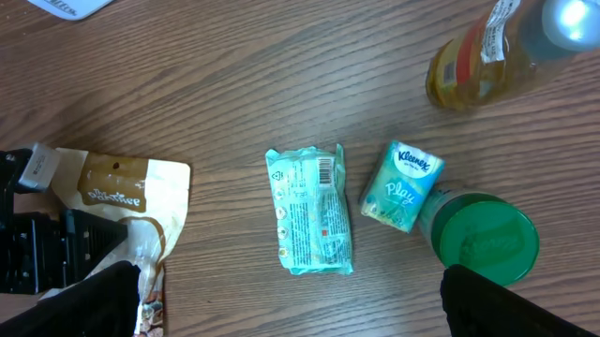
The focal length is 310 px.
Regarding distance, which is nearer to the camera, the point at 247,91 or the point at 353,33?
the point at 353,33

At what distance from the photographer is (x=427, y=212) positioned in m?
0.26

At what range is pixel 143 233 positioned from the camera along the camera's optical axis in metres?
0.35

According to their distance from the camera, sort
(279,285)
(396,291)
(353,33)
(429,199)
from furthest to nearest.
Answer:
(279,285) > (396,291) > (353,33) > (429,199)

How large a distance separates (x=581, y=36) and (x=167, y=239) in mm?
376

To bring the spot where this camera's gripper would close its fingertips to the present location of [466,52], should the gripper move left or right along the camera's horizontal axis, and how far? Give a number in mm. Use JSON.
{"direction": "right", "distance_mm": 109}

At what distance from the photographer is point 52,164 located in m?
0.29

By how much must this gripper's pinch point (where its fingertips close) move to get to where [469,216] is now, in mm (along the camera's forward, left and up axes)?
(118, -122, 0)

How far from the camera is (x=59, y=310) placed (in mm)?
65

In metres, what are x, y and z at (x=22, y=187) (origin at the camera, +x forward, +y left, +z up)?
(0.265, 0.242, -0.018)

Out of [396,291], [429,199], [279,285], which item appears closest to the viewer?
[429,199]

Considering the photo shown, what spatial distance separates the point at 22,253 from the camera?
0.817 feet

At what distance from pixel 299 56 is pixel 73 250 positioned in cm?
27.2

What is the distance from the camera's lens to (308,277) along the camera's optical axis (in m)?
0.33

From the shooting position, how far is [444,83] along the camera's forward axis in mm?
240

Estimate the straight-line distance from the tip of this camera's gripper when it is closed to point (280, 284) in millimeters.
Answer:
257

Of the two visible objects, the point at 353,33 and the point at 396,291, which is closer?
the point at 353,33

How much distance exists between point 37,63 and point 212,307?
35.1cm

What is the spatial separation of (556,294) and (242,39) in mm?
394

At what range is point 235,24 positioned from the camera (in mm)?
307

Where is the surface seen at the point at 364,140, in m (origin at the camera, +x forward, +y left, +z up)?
(0.300, -0.066, 0.026)

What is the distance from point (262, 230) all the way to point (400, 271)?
0.15 m

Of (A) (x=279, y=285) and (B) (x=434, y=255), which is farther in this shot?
(A) (x=279, y=285)

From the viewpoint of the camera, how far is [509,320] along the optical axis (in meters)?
0.07

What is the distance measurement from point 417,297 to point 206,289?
0.761ft

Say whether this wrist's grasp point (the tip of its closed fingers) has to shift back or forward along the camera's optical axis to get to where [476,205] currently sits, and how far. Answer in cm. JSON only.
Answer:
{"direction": "forward", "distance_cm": 11.6}

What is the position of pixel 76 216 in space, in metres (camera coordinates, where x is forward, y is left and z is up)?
(0.271, 0.199, -0.045)
